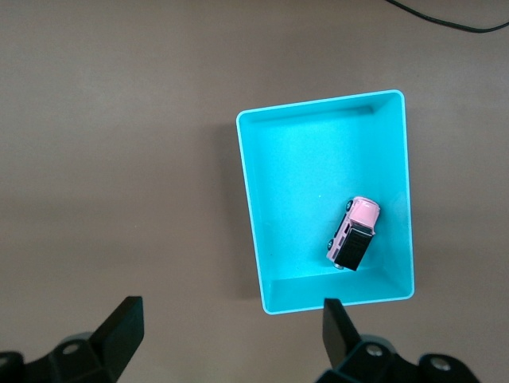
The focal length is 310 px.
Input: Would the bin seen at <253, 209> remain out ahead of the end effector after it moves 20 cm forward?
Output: Yes.
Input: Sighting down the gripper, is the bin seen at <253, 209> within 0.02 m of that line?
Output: Yes.
